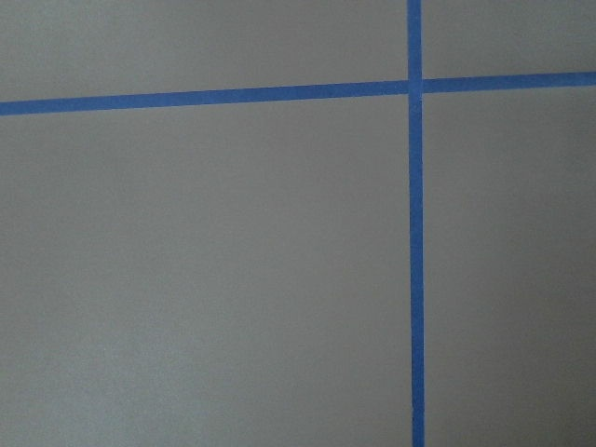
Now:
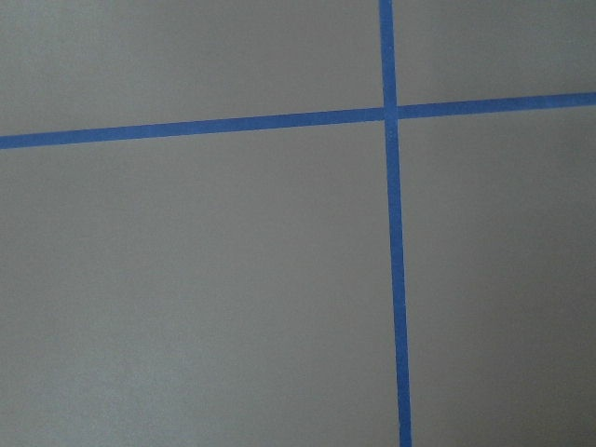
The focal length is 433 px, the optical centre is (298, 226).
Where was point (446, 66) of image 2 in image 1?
[475, 39]
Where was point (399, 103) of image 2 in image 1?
[424, 76]
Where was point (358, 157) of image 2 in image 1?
[380, 132]
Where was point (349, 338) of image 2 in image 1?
[364, 320]
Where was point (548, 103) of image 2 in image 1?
[579, 81]
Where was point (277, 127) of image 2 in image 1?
[295, 98]
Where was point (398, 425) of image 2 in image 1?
[411, 410]
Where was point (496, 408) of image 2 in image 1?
[513, 395]
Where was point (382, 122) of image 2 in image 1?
[405, 96]
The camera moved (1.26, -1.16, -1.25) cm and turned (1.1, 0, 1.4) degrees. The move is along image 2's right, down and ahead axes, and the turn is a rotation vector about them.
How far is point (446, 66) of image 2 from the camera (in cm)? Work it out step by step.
Same point in image 1: (475, 39)
Lens distortion: small
With the camera's turn undone = (475, 39) rotated by (-1.1, 0, -1.4) degrees = (469, 45)
Disparity in x = 469 − 446 = 23 px
Pixels from centre = 469 − 298 = 171 px
Depth = (focal length × move right − pixels from centre × move ahead) ÷ disparity = (433 × 1.26 − 171 × (-1.25)) ÷ 23 = (545.58 − (-213.75)) ÷ 23 = 759.33 ÷ 23 = 33.0 cm
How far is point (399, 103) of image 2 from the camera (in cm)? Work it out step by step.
Same point in image 1: (424, 76)
Lens distortion: small
With the camera's turn undone = (424, 76) rotated by (-1.1, 0, -1.4) degrees = (420, 82)
Disparity in x = 420 − 399 = 21 px
Pixels from centre = 420 − 298 = 122 px
Depth = (focal length × move right − pixels from centre × move ahead) ÷ disparity = (433 × 1.26 − 122 × (-1.25)) ÷ 21 = (545.58 − (-152.5)) ÷ 21 = 698.08 ÷ 21 = 33.2 cm
